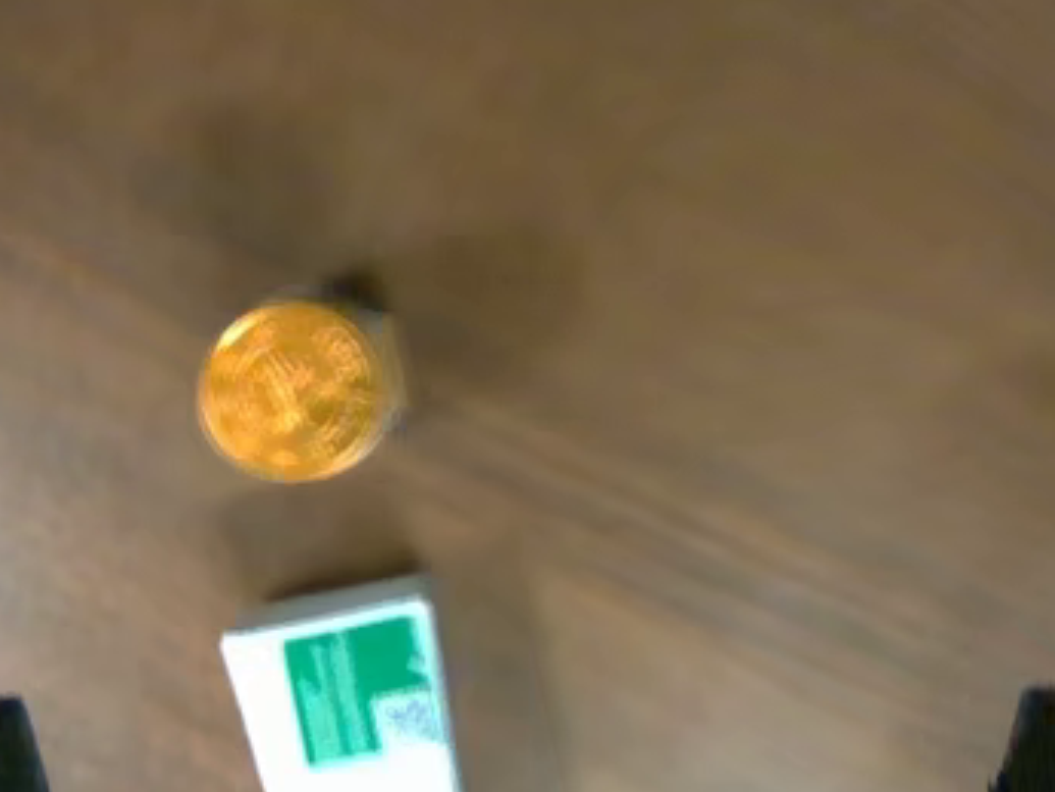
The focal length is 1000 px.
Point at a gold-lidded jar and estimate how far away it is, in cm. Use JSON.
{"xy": [301, 392], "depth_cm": 21.5}
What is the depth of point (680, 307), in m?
0.27
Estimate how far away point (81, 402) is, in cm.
26.6
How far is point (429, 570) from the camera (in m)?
0.27
